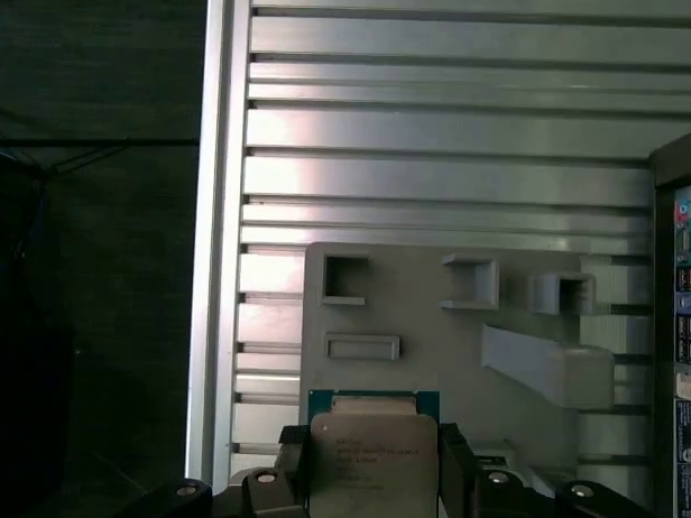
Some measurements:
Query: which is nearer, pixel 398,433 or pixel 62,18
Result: Pixel 398,433.
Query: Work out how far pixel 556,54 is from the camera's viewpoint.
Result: 14.5 inches.
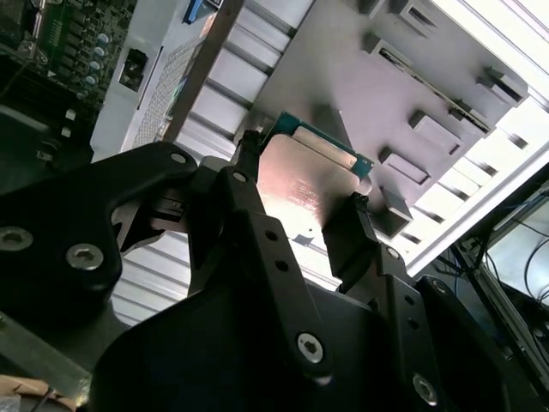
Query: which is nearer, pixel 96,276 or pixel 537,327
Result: Pixel 96,276.
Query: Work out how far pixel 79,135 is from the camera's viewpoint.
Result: 13.2 inches.
